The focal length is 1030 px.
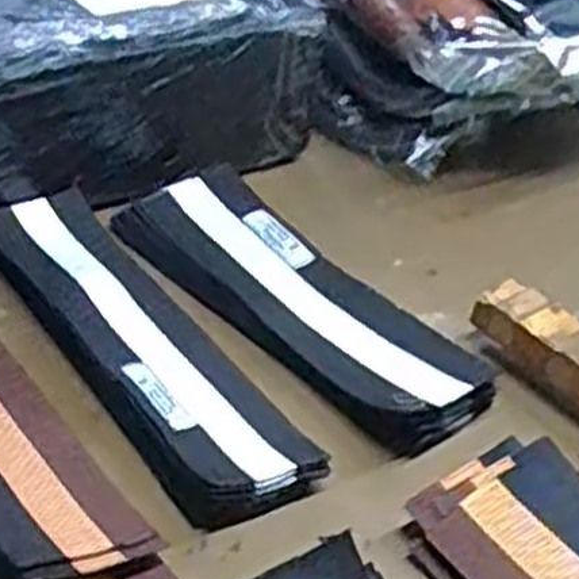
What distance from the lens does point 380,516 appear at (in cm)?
57.4

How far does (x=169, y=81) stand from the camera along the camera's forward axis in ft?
2.404

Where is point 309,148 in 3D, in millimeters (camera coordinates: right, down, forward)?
(14, -115, 858)

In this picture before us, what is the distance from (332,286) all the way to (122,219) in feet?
0.526

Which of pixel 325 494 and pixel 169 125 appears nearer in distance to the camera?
pixel 325 494

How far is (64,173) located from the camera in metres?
0.732

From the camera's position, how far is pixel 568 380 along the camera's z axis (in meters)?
0.636

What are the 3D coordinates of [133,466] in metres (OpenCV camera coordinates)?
(-0.091, 0.103, 0.593)

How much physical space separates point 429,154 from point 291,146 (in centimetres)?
10.9

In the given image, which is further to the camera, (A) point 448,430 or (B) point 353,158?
(B) point 353,158

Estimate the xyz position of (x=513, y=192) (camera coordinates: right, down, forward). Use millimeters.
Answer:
(174, -75, 853)

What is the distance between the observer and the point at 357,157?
2.866 feet

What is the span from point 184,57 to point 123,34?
0.150ft

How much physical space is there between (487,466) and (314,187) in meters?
0.342

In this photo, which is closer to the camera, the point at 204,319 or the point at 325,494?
the point at 325,494

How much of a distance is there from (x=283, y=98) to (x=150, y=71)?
0.416 ft

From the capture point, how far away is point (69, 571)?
0.478 meters

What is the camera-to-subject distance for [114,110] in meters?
0.723

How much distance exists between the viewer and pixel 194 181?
2.452 ft

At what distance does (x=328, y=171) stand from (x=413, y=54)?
11.3 centimetres

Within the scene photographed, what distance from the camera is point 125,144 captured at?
745mm

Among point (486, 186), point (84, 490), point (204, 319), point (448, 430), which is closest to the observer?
point (84, 490)

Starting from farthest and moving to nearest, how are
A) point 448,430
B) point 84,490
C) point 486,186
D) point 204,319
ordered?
point 486,186 > point 204,319 > point 448,430 > point 84,490
